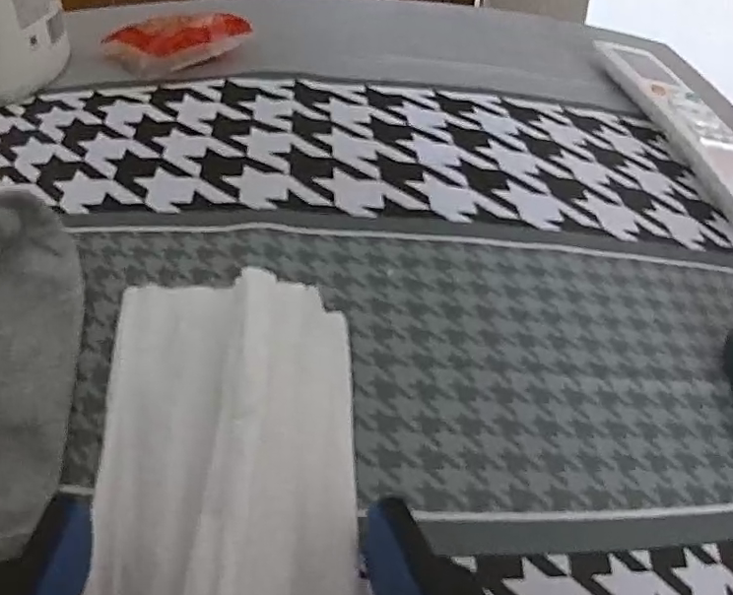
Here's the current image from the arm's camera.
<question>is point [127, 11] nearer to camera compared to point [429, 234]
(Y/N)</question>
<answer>N</answer>
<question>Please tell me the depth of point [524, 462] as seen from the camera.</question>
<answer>Looks like 15 centimeters.</answer>
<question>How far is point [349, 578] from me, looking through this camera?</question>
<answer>12 centimeters, roughly.</answer>
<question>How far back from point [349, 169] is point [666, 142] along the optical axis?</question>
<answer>6 centimeters.</answer>
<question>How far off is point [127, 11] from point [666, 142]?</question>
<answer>They're about 37 centimeters apart.</answer>
